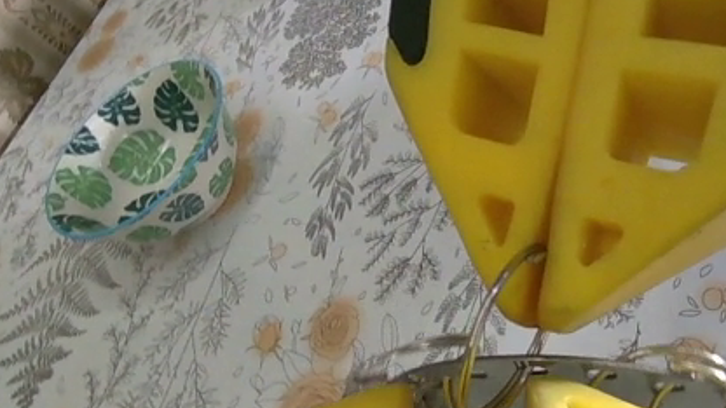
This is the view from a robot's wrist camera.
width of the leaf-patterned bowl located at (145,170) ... 11.8 cm
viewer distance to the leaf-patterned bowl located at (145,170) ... 42.9 cm
